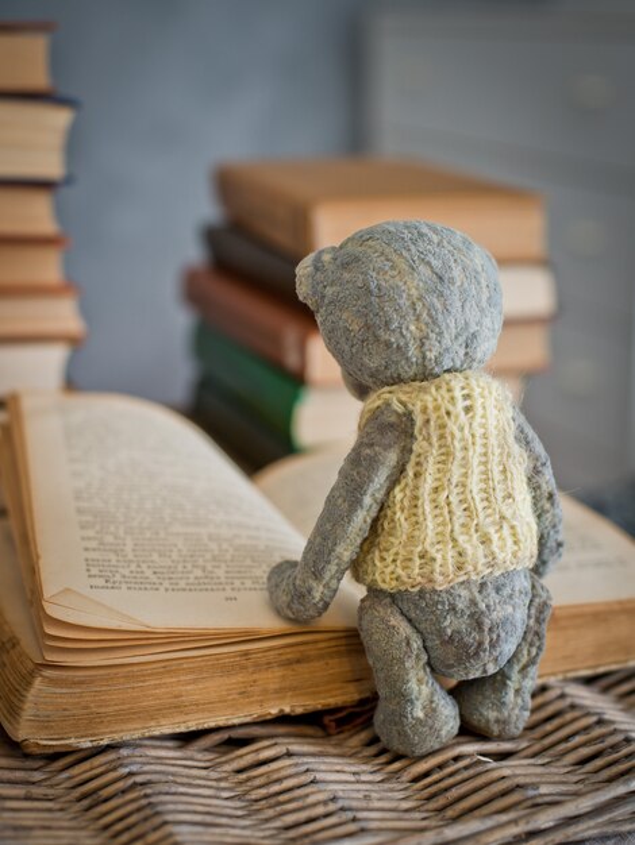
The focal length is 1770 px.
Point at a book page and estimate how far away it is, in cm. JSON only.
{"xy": [149, 517], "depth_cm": 78.0}
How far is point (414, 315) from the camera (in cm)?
68.4
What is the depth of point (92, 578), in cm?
72.5
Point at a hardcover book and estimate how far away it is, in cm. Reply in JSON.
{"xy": [303, 332], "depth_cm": 95.1}
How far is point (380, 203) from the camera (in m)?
0.960
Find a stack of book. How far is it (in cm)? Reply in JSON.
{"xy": [284, 336], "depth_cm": 96.7}
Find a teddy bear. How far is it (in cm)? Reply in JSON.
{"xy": [430, 487], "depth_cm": 69.3}
